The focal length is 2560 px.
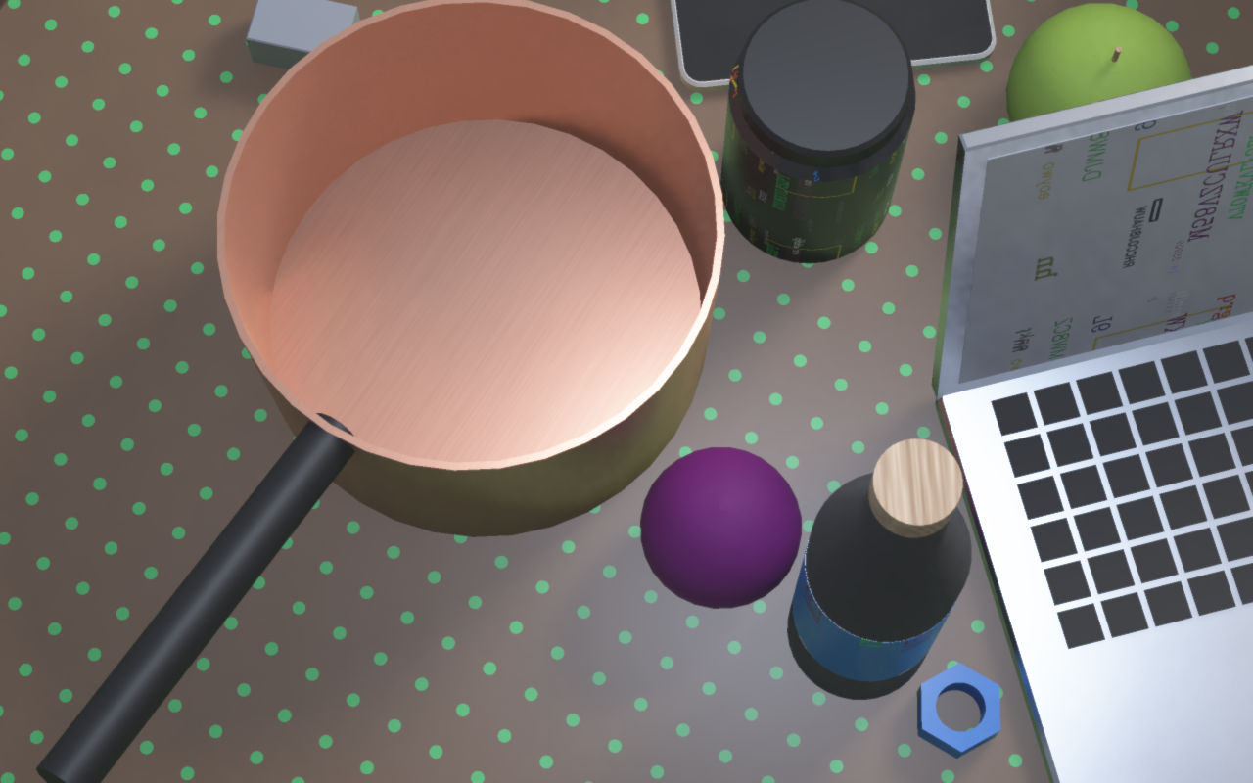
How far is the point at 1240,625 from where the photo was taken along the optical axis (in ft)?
3.50

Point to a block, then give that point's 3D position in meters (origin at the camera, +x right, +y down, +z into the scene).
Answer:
(295, 28), at (-0.146, -0.160, 1.133)

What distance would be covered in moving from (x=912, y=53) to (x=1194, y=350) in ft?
0.60

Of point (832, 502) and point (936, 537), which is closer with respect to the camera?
point (936, 537)

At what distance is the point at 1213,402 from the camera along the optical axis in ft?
3.59

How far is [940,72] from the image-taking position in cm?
115.4

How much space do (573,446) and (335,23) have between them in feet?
0.86

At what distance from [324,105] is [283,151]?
26 mm

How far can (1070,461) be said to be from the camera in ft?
3.56

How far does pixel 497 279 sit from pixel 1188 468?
30.7 cm

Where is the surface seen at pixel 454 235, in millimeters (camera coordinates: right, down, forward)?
(-75, -69, 1126)

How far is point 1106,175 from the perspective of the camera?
971mm

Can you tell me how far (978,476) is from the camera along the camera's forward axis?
108.5 cm

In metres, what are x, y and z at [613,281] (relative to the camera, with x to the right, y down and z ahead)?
(-0.006, -0.048, 1.120)

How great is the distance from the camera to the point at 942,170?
1.14m

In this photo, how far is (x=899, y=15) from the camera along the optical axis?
45.42 inches

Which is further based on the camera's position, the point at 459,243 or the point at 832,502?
the point at 459,243

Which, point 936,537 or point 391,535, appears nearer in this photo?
point 936,537

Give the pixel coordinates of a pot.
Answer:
(446, 298)
